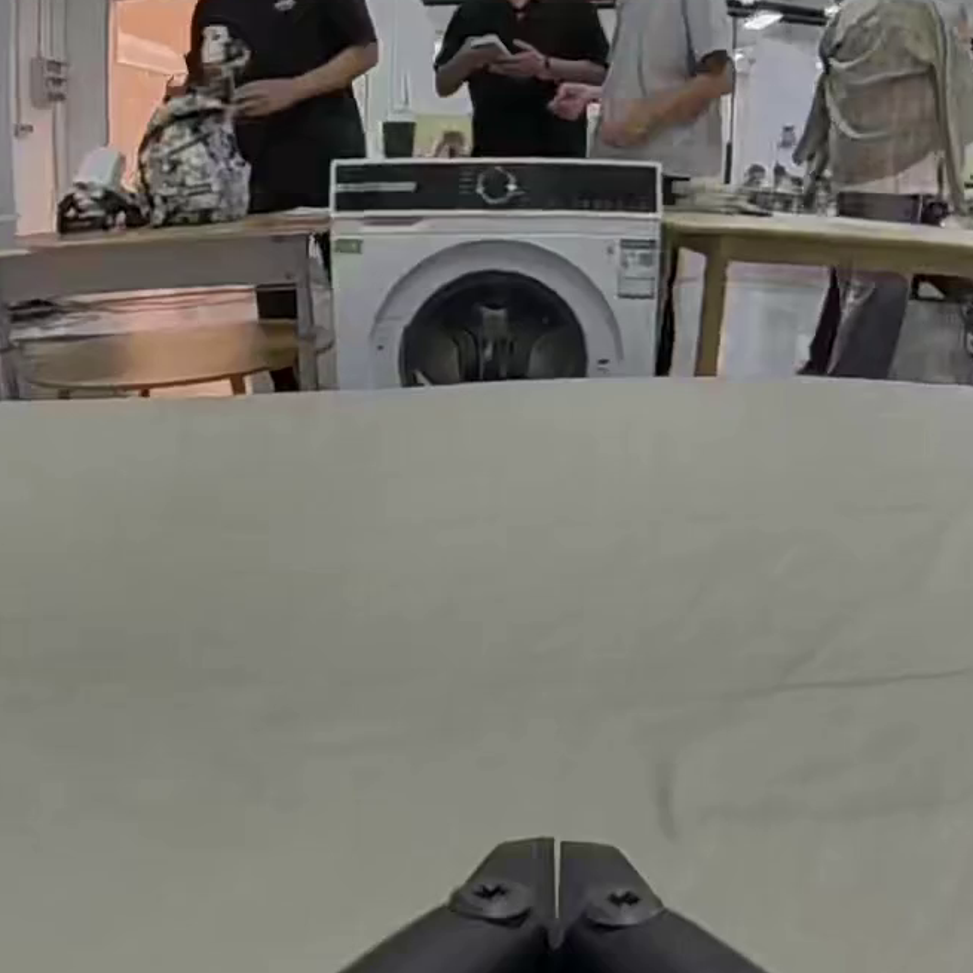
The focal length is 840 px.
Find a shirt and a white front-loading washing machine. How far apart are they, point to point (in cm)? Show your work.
Shirt: pixel (667, 23), depth ≈ 193.0 cm
White front-loading washing machine: pixel (519, 268), depth ≈ 145.7 cm
Gap in the image plane ≈ 85.7 cm
Depth gap = 193.0 − 145.7 = 47.3 cm
Straight-line distance = √(gap in the image plane² + depth gap²) = √(85.7² + 47.3²) = 97.9 cm
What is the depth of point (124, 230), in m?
1.619
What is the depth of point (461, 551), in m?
0.568
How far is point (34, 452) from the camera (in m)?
0.746
